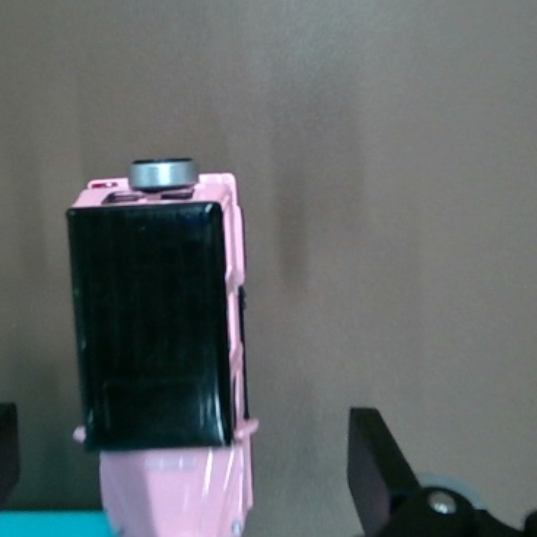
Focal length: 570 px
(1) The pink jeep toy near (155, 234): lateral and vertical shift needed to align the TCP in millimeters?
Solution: 6 to the left / 58 up
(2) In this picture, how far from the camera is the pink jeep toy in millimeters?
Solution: 131
